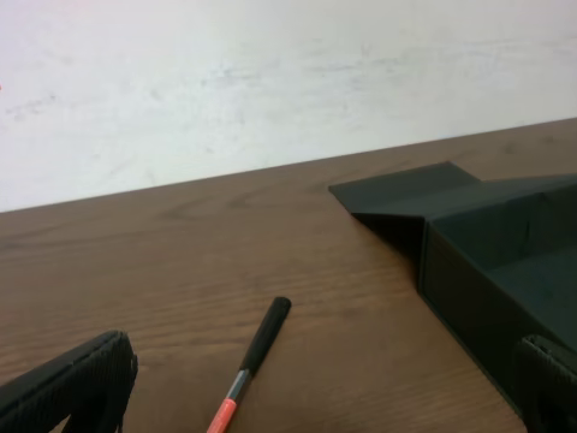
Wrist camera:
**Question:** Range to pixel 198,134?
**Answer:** 57.0 cm.

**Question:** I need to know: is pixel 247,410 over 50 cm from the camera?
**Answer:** No.

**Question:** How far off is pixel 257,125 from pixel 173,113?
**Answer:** 11.6 cm.

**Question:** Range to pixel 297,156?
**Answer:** 62.0 cm.

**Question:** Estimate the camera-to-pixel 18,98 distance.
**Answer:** 50.8 cm.

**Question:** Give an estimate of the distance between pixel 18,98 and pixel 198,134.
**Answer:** 21.5 cm.

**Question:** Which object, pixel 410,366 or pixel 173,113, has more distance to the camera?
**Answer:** Pixel 173,113.

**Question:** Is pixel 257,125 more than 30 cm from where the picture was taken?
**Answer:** Yes.

